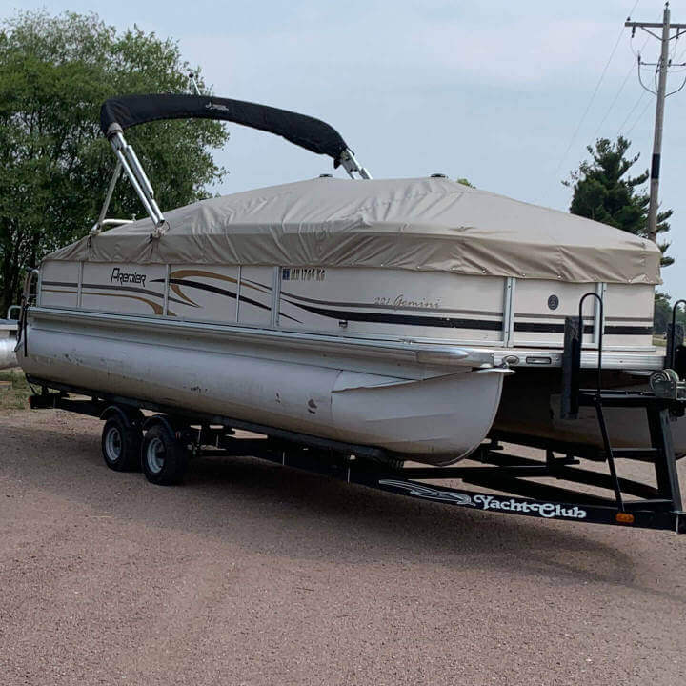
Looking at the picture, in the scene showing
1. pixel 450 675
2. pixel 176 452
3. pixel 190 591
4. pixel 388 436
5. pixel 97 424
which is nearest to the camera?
pixel 450 675

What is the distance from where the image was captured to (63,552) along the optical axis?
24.9 ft

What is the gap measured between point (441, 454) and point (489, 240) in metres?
1.68

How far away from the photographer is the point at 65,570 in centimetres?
711

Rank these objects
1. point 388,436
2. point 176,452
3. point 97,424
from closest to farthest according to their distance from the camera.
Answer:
point 388,436
point 176,452
point 97,424

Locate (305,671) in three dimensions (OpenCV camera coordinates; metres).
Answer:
(-0.20, 1.72, 5.41)

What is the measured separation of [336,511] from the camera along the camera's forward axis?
31.7 ft

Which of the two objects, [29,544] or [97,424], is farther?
[97,424]

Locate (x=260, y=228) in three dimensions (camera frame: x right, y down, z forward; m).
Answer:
(-0.74, -1.03, 9.25)

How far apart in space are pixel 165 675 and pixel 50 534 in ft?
10.4

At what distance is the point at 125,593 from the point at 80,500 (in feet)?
10.0

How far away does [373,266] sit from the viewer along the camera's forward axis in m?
8.12

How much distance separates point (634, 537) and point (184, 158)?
3215 centimetres

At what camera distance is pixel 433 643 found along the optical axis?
5898 mm

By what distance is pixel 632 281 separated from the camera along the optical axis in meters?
8.63

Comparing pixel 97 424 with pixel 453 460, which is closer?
pixel 453 460

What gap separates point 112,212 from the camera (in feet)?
124

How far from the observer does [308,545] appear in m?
8.19

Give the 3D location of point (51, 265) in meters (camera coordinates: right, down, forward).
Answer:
(-3.51, -0.94, 12.42)

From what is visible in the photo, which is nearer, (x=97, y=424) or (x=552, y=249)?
(x=552, y=249)

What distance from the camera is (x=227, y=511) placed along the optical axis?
370 inches

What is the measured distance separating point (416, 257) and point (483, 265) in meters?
0.52

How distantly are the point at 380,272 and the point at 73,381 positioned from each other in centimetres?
526
